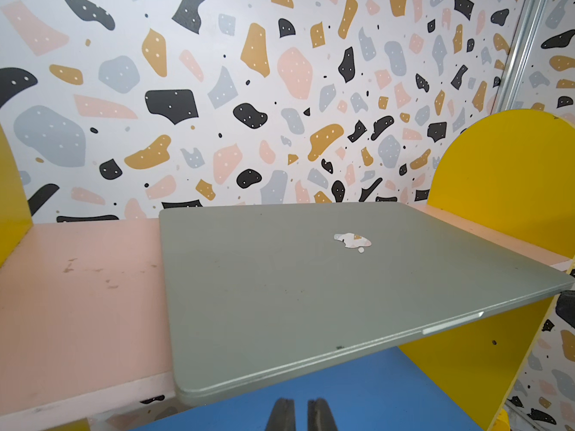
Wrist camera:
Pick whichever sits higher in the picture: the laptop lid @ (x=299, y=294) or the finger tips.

the laptop lid @ (x=299, y=294)

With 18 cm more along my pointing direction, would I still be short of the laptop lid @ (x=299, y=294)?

no

